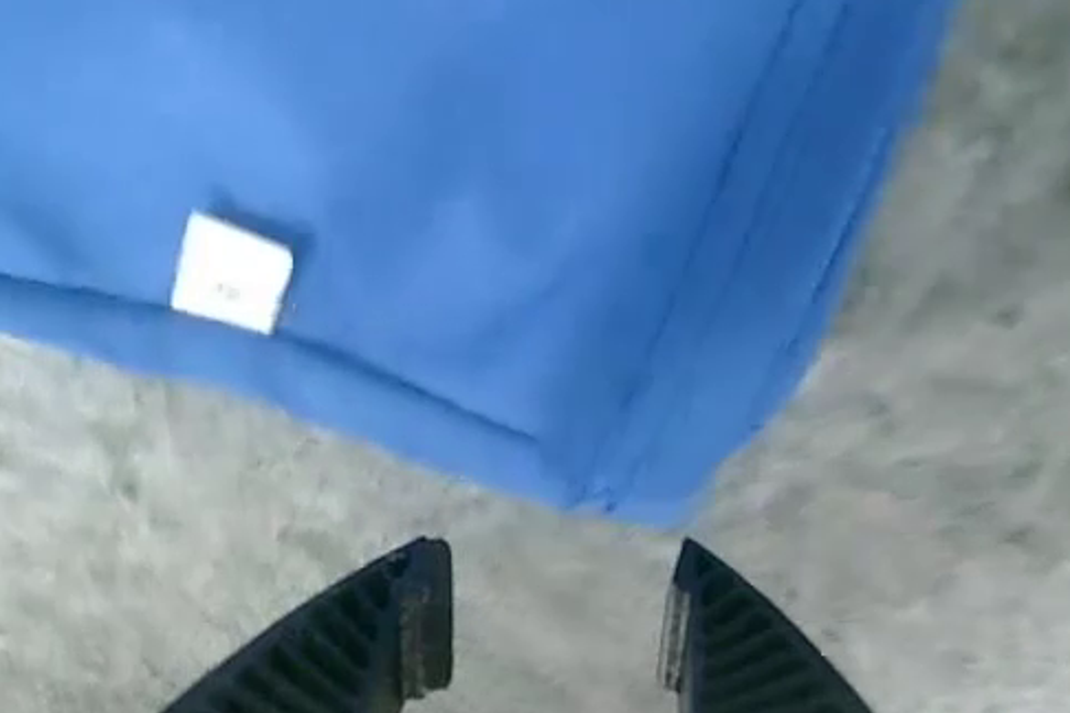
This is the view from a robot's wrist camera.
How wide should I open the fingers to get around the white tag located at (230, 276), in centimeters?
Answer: 1.7 centimeters
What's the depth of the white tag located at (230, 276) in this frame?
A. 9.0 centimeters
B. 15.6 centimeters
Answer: B. 15.6 centimeters
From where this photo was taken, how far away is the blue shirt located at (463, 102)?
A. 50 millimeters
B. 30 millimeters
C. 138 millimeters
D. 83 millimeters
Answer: C. 138 millimeters
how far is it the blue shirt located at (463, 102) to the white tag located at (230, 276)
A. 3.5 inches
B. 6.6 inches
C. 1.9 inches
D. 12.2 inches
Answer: C. 1.9 inches
